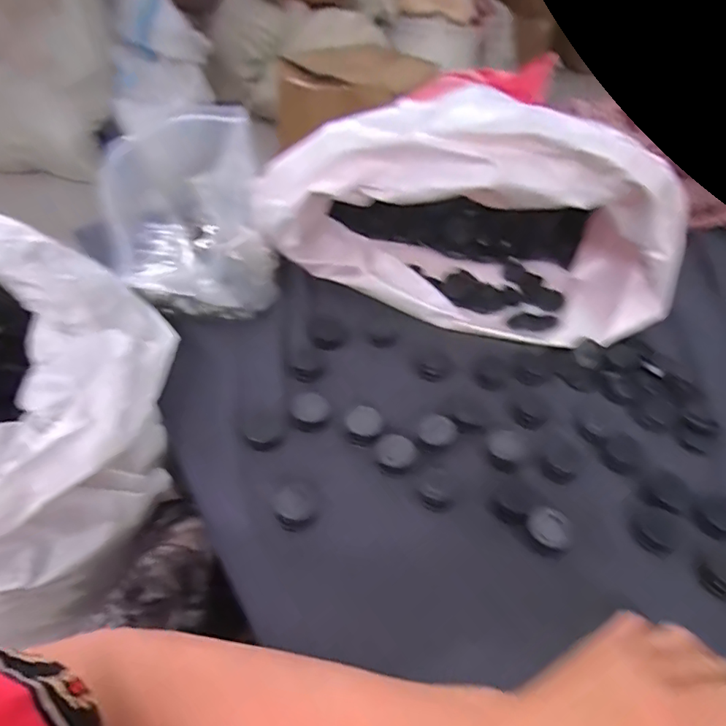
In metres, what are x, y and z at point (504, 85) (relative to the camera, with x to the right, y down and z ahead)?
(0.240, -0.473, 0.886)

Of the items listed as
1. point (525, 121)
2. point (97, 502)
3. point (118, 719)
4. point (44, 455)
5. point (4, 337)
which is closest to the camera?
point (118, 719)

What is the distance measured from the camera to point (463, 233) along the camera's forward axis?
2.322 feet

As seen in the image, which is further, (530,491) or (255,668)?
(530,491)

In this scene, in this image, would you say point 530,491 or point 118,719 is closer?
point 118,719

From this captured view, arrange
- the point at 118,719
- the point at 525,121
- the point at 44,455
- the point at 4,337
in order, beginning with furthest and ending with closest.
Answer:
the point at 4,337 → the point at 525,121 → the point at 44,455 → the point at 118,719

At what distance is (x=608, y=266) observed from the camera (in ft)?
2.102

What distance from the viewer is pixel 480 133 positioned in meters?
0.488

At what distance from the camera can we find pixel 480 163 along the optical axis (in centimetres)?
50.9

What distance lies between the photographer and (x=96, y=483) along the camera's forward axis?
0.435 m

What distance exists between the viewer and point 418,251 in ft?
2.282

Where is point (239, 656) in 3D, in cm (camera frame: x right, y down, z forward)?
(-6.8, 16.2, 28.6)

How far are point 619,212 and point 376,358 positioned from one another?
0.951 feet

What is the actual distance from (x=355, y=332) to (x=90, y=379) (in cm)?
26.9

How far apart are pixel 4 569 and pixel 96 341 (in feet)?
0.637

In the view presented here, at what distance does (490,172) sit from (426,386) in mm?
219

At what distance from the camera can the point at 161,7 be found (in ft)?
7.354

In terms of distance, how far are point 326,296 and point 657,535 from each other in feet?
1.313

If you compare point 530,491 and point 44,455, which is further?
point 530,491

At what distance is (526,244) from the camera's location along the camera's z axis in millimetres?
695

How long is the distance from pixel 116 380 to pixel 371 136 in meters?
0.327

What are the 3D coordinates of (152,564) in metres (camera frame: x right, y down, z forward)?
(-0.176, 0.169, 0.435)

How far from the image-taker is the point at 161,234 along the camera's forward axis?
1.896ft
